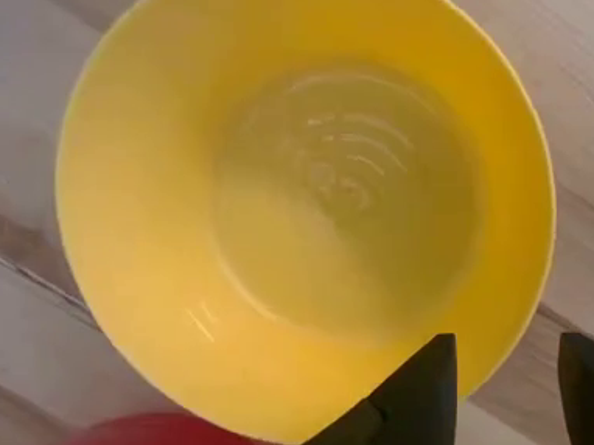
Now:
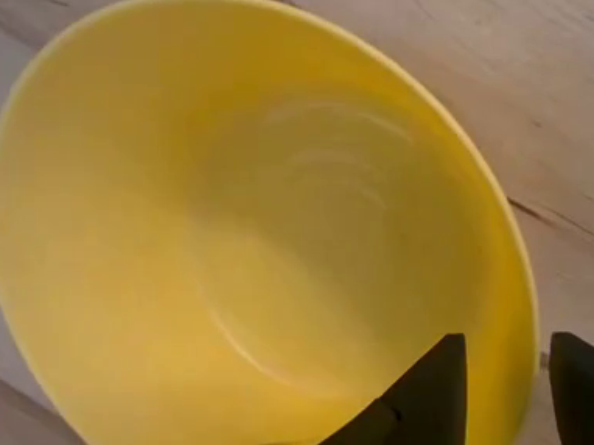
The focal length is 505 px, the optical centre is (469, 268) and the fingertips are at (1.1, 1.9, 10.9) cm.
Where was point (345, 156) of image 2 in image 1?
[364, 113]
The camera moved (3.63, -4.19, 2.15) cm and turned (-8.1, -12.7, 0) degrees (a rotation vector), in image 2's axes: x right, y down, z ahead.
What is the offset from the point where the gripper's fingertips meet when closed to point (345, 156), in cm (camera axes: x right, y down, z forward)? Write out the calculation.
Match in image 1: (364, 113)
Lens distortion: small
With the camera's turn undone = (364, 113) rotated by (8.1, 12.7, 0) degrees = (475, 35)
Shift in x = 475 - 345 = 130 px
Pixels from centre = 475 - 469 = 6 px
Depth = (focal length · move right - pixels from centre · move ahead) / shift = (505 · 3.63 - 6 · 2.15) / 130 = (1833.15 - 12.9) / 130 = 1820.25 / 130 = 14.0 cm
Right of the camera = (x - centre x) · depth / focal length = (345 - 469) · 14.0 / 505 = -3.4 cm
Down from the camera = (y - centre y) · depth / focal length = (156 - 268) · 14.0 / 505 = -3.1 cm
From the fingertips = (right, down, depth) - fingertips = (-3.4, -3.1, 14.0) - (1.1, 1.9, 10.9) = (-4.5, -5.0, 3.1) cm
Between the fingers? no
